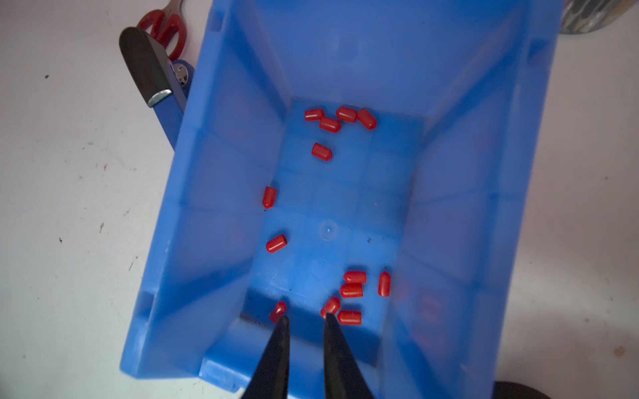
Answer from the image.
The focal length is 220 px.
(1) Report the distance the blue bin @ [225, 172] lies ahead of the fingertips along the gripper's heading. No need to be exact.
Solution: 8 centimeters
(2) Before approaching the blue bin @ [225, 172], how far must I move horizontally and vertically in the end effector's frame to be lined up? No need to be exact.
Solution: 6 centimeters left; 4 centimeters up
